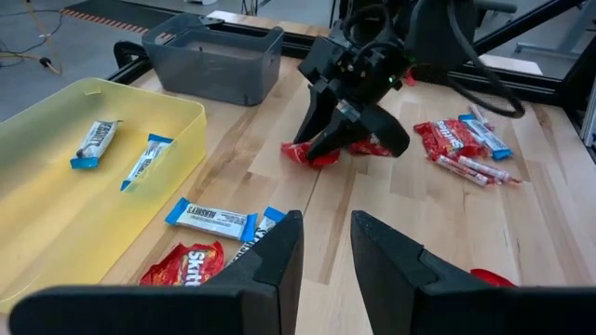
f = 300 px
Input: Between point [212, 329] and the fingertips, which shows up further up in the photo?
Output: the fingertips
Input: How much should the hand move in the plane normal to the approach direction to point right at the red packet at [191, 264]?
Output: 11.1cm to the left; 12.1cm down
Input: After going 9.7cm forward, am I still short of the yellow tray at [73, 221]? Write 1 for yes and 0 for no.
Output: 1
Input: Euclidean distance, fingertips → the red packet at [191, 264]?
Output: 21.2cm
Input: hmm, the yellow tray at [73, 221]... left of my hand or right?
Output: left
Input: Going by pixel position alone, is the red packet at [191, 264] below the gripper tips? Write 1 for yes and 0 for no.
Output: 1
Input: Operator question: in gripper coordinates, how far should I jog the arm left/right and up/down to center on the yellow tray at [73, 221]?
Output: 24.9cm to the left; 10.2cm down
